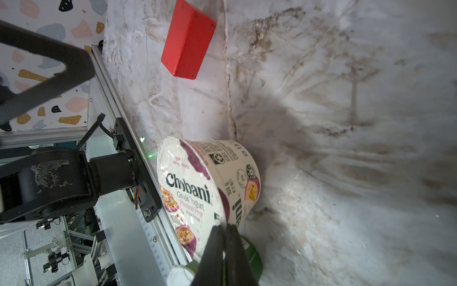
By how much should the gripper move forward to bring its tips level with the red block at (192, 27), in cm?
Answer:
Estimated 10.7 cm.
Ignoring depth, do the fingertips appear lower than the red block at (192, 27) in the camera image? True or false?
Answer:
True.
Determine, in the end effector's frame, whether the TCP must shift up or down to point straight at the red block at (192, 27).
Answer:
It's up.
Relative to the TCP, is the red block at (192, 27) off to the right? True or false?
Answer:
False
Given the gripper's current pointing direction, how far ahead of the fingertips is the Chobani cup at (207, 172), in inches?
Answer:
Approx. 0.5 in.
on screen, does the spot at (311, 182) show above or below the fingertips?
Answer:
In the 2D image, the spot at (311, 182) is above the fingertips.
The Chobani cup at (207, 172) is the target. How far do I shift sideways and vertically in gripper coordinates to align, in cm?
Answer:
It's 1.1 cm left and 3.3 cm up.
